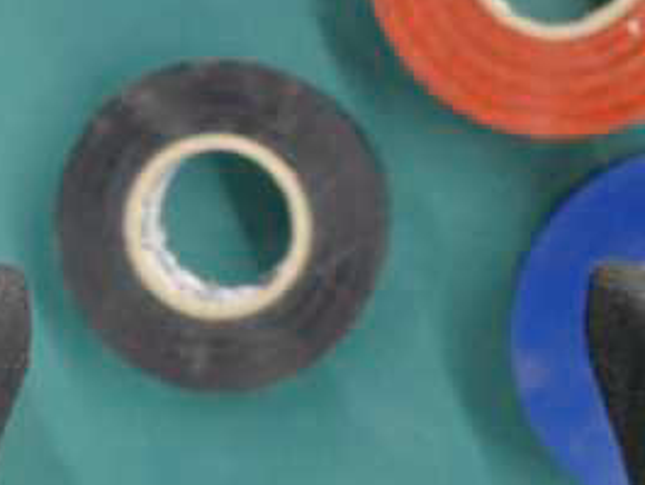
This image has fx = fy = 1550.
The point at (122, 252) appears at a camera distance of 0.318 meters.
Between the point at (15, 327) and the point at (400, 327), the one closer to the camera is the point at (15, 327).
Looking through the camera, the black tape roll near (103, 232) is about 0.318 meters away.
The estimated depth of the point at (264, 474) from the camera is 0.337 meters.
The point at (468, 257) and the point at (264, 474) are 0.065 meters apart.
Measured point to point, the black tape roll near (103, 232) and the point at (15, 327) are 0.156 meters apart.
